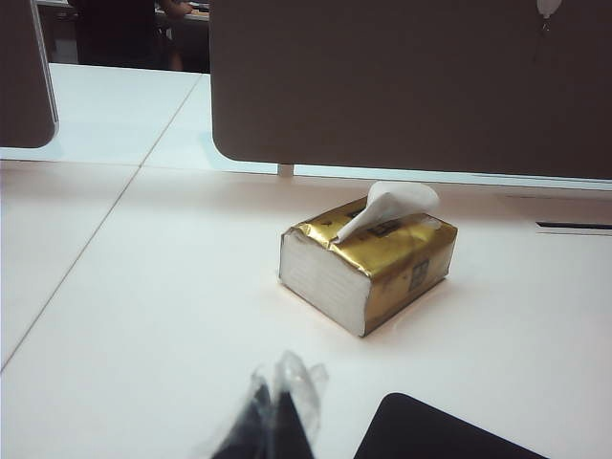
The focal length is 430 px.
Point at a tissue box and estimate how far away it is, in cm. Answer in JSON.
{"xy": [360, 279], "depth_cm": 32.3}
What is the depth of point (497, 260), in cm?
46.8
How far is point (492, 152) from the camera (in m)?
0.630
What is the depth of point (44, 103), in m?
0.539
